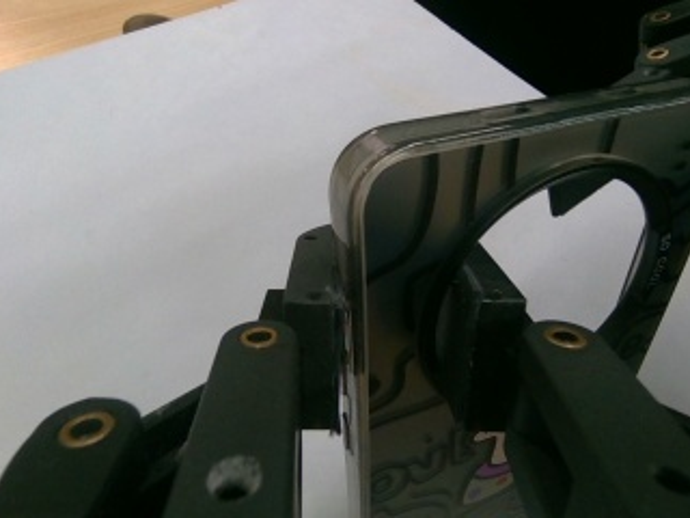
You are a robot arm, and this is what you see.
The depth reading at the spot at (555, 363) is 6 cm.
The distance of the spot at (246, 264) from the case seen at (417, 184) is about 21 cm.
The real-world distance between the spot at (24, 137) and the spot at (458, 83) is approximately 34 cm.
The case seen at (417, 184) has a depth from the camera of 6 cm.
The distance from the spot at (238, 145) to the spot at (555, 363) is 28 cm.
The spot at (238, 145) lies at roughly 31 cm from the camera.
